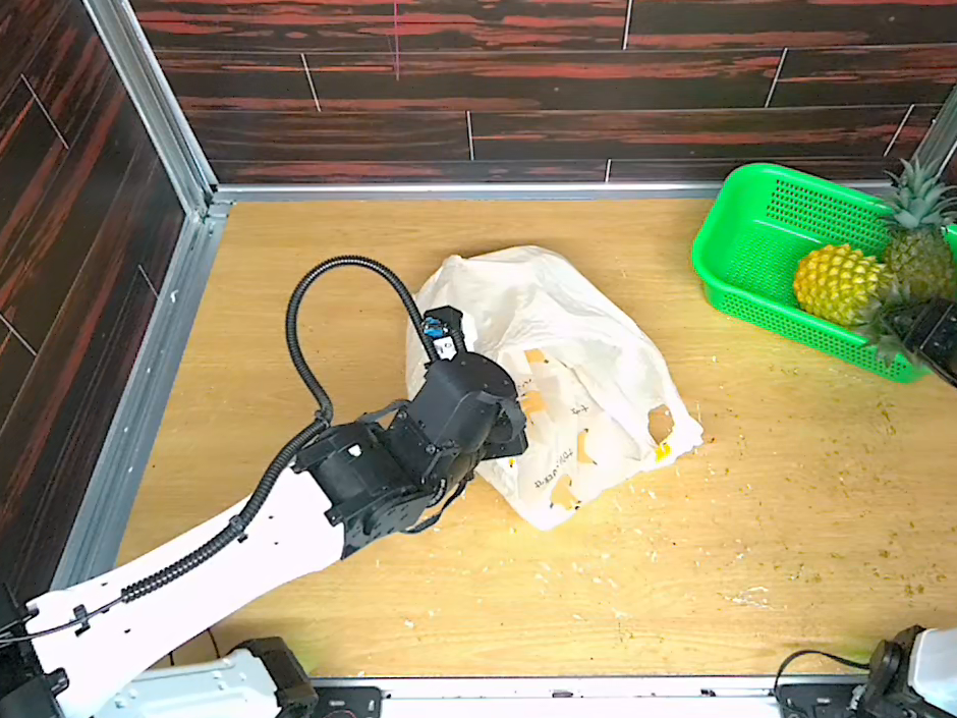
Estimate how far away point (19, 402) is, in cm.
83.3
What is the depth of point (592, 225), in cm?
119.4
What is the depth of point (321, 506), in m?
0.51
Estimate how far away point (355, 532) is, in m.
0.52
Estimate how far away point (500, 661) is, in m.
0.80
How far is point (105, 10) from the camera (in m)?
0.97
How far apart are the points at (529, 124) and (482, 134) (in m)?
0.08
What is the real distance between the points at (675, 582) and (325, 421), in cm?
48.5
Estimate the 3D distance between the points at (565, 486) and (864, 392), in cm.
44.2
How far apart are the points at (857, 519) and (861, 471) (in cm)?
6.7
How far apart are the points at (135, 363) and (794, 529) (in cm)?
92.1
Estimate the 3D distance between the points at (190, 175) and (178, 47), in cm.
24.0
